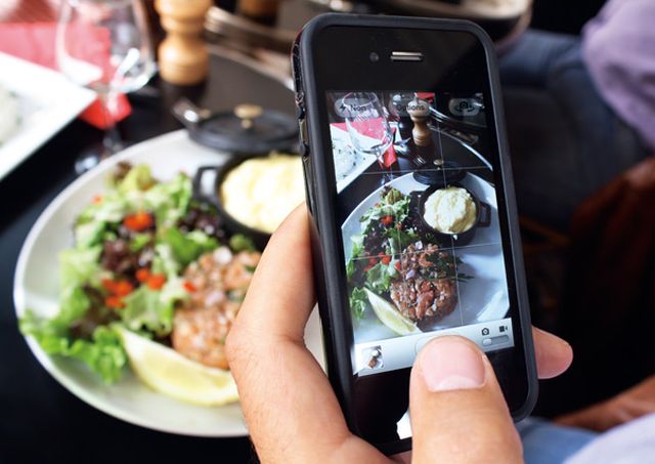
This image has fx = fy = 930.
From the lens, the black phone case is about 9.6 inches away.
Of the spot at pixel 61,353 and the smartphone, the one sitting further away is the spot at pixel 61,353.
Measured in 3D, the distance from the smartphone at 408,208 to the black phone case at 332,232 is 0.9 inches.
Measured from the camera, the spot at pixel 362,334 is 9.6 inches away.
The z-distance from the camera to the spot at pixel 134,299 is 13.5 inches.
